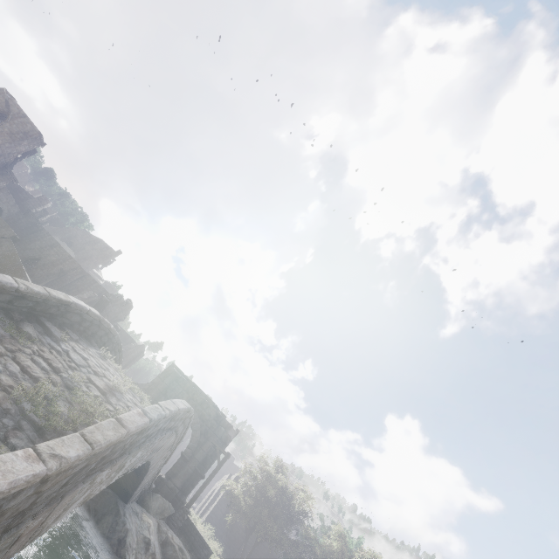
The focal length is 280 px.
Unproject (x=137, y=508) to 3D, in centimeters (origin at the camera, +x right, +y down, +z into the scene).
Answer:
(-564, 911, 1110)

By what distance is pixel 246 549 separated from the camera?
97.7 ft

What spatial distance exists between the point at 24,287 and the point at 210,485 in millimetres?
72504

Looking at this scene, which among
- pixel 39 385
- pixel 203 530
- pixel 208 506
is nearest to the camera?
pixel 39 385

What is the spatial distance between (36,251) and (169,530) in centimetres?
3776

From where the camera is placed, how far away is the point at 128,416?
15.3ft

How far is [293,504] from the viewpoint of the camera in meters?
26.8

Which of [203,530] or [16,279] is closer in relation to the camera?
[16,279]

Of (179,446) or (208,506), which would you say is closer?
(208,506)

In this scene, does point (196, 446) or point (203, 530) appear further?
point (203, 530)

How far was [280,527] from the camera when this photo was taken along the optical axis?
25250 millimetres

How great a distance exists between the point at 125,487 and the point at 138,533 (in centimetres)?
215

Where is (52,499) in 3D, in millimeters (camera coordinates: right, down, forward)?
(-2997, 2904, 3695)

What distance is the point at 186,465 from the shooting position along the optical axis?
19.0 metres

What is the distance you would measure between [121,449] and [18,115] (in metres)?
41.7

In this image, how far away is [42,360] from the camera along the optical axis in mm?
5312

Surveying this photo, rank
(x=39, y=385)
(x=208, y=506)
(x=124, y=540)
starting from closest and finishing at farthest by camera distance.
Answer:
(x=39, y=385) → (x=124, y=540) → (x=208, y=506)

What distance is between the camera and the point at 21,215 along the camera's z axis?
36.2 m

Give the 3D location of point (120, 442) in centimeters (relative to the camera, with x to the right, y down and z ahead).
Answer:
(-254, 260, 445)

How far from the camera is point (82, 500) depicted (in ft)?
15.7

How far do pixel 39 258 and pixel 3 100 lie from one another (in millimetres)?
17555

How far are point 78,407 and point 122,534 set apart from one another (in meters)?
7.75

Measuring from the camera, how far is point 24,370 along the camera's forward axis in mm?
4727
